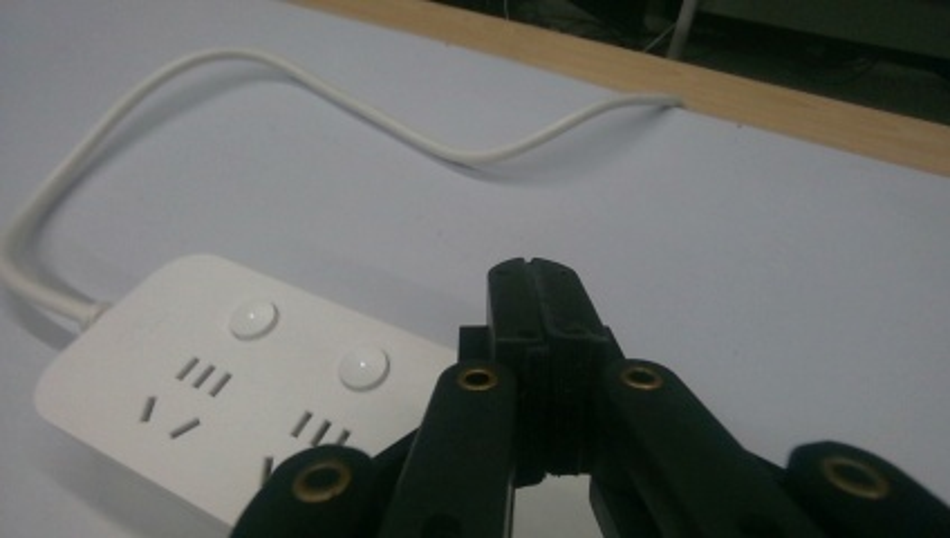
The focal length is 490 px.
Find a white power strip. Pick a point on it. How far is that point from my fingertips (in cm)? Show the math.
Where the fingertips would meet: pixel (512, 306), depth ≈ 11.2 cm
White power strip: pixel (229, 373), depth ≈ 14.5 cm
Forward = object depth - fingertip depth = 14.5 - 11.2 = 3.3 cm
Right of the fingertips ≈ -8.2 cm
Down from the fingertips ≈ 2.3 cm
Distance = sqrt(forward^2 + right^2 + down^2) = sqrt(3.3^2 + (-8.2)^2 + 2.3^2) = 9.1 cm
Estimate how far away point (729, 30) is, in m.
1.477
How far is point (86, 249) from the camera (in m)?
0.216
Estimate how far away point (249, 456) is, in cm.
12.9
